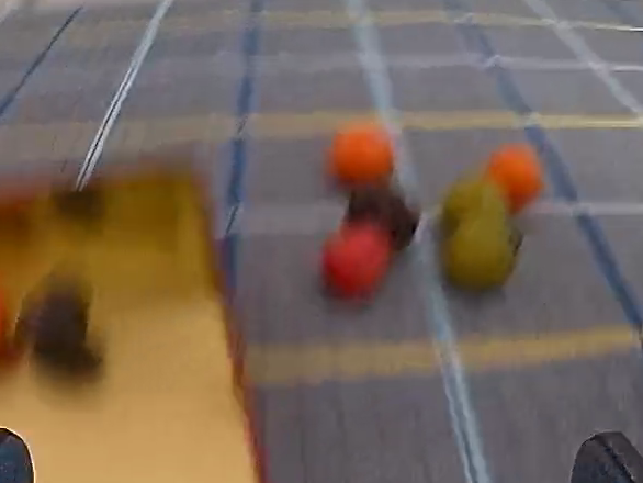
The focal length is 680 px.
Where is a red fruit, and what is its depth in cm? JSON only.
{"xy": [360, 253], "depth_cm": 32.4}
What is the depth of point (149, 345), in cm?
31.4
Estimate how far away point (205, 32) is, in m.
0.628
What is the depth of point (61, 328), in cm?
29.3
